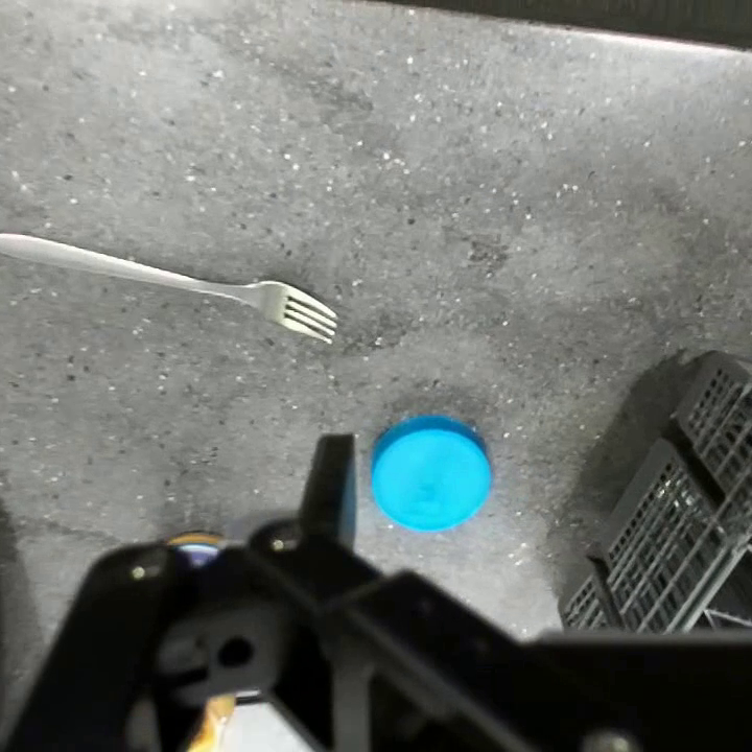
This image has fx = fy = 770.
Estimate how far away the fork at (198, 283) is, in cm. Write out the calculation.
True size ≈ 17.4 cm
Edges: (16, 233), (336, 321)
Apparent size = √((336 - 16)² + (321 - 233)²) = 332 px
Depth = focal length × true size / apparent size = 770 × 17.4 / 332 = 40.4 cm
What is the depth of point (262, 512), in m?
0.48
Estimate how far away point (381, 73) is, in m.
0.38
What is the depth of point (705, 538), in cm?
39.0
